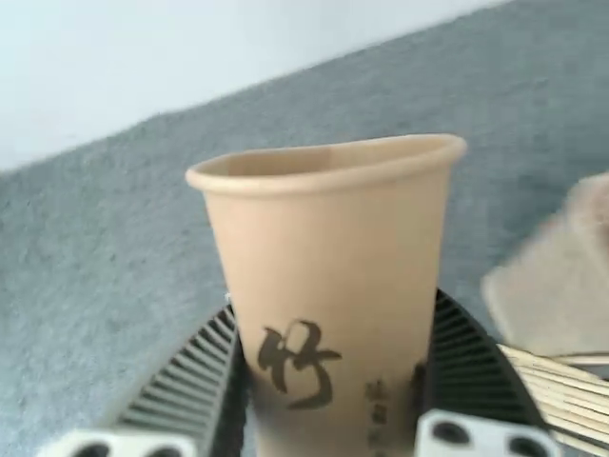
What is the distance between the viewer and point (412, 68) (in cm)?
40.4

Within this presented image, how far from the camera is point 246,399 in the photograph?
0.102m

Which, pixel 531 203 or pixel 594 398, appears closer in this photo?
pixel 594 398

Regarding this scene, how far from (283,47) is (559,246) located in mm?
286

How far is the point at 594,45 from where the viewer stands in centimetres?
38.0

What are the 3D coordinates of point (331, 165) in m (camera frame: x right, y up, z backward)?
(0.008, 0.018, -0.122)

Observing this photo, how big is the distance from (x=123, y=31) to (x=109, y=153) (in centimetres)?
13.2

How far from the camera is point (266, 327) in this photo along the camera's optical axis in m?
0.090

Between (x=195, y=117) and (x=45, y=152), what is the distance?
0.158 m

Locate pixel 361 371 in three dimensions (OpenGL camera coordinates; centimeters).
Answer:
(1.2, -2.9, -8.7)

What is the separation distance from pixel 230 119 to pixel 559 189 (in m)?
0.295

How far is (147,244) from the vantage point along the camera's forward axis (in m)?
0.388

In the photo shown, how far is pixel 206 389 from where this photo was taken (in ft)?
0.285

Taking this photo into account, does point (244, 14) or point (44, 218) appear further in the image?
point (44, 218)

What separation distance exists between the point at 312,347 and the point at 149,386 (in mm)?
34

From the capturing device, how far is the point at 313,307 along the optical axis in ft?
0.269

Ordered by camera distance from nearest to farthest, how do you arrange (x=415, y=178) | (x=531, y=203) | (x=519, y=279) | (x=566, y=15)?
(x=415, y=178) → (x=519, y=279) → (x=531, y=203) → (x=566, y=15)

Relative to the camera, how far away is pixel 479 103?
38.1 centimetres

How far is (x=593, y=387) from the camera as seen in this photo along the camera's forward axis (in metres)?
0.290

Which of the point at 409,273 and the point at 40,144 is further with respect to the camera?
the point at 40,144

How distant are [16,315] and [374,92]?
384mm

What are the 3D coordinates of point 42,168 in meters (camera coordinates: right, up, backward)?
(-0.265, 0.061, -0.438)

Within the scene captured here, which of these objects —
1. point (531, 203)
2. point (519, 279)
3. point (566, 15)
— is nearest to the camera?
point (519, 279)
